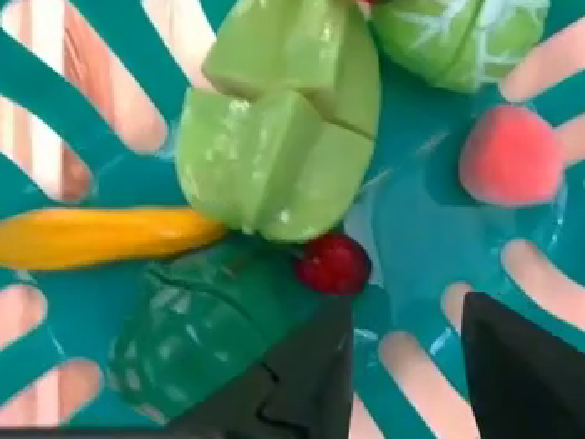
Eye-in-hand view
Operator: If this photo were turned upside down, would the small red cherry located at (333,271) show up to the left or right of the yellow banana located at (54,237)?
Robot: Left.
Operator: If tape were laid horizontally from the left edge of the picture, which would it reach using less tape, the pink fruit located at (510,166) or the small red cherry located at (333,271)?
Robot: The small red cherry.
Operator: Tapping the pink fruit located at (510,166) on its right side as the camera sees it: will that move the pink fruit located at (510,166) away from the yellow banana?
Robot: No.
